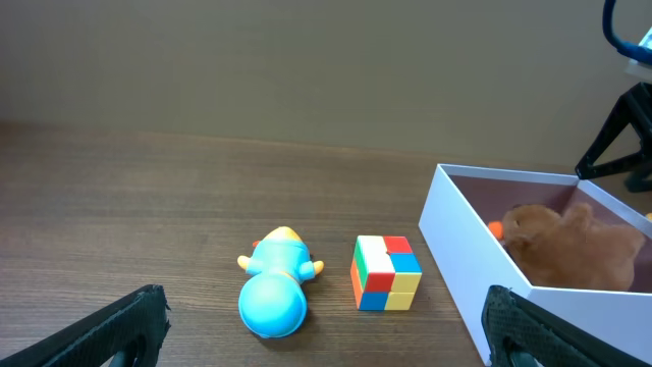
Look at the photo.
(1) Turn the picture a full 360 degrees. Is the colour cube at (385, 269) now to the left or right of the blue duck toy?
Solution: Right
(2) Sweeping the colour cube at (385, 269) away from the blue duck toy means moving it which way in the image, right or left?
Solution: Right
